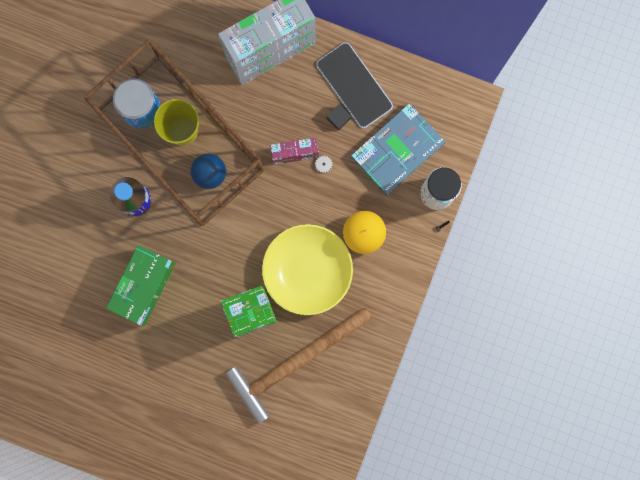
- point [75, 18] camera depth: 2.43 m
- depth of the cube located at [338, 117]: 2.38 m
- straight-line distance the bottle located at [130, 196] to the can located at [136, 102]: 0.18 m
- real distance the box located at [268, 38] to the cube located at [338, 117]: 0.23 m
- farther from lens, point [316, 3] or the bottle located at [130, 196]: point [316, 3]
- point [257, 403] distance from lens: 2.35 m
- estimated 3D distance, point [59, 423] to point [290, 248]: 0.54 m
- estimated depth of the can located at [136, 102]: 2.31 m
